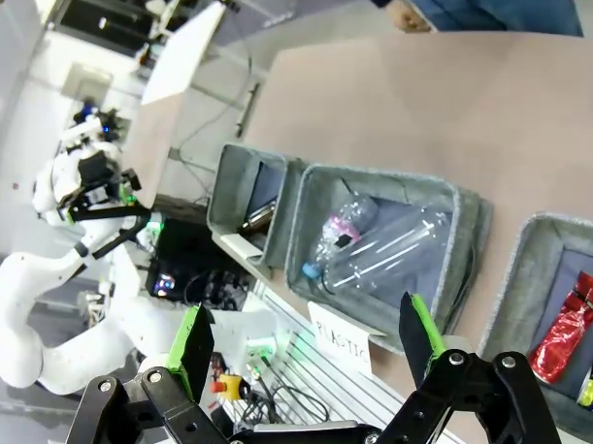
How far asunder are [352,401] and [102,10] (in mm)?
5906

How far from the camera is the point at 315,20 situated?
2323 millimetres

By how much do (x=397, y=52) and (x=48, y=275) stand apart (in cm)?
85.8

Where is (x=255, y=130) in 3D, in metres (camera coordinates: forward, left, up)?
(0.939, 0.112, 0.251)

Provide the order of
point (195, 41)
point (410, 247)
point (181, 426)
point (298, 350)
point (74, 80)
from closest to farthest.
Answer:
point (181, 426)
point (410, 247)
point (298, 350)
point (195, 41)
point (74, 80)

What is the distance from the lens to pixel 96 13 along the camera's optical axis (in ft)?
13.445

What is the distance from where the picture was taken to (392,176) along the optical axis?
44.9 centimetres

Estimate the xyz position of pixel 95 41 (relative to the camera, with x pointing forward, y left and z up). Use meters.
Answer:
(4.233, 3.035, 2.748)

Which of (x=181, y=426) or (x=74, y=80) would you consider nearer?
(x=181, y=426)

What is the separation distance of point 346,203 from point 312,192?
61 millimetres

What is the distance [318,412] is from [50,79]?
220.65 inches

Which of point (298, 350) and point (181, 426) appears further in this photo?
point (298, 350)

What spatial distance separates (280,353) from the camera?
2.761 feet

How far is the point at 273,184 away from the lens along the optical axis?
2.623ft

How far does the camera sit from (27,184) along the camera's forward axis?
421.3cm

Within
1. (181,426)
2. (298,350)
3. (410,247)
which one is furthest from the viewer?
(298,350)

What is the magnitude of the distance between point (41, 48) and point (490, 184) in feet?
19.187

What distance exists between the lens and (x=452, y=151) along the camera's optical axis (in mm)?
489

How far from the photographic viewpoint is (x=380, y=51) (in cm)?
63.6

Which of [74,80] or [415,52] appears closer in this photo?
[415,52]

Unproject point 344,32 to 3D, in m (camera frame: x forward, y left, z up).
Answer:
(2.035, -0.305, 1.223)

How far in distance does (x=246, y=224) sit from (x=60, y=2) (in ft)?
18.203

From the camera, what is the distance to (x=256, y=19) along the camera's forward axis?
3146mm
